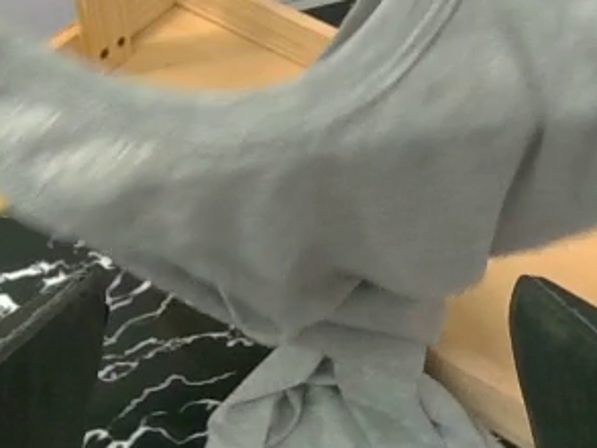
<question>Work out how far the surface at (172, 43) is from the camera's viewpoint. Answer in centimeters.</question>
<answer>Roughly 76.1 cm.</answer>
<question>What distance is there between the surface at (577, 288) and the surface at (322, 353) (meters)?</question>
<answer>Roughly 0.226 m.</answer>
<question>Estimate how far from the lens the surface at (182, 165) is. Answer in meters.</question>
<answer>Roughly 0.208 m.</answer>
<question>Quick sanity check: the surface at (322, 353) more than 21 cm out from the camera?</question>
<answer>Yep.</answer>
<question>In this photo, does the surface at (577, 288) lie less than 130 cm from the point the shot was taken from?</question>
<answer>Yep.</answer>
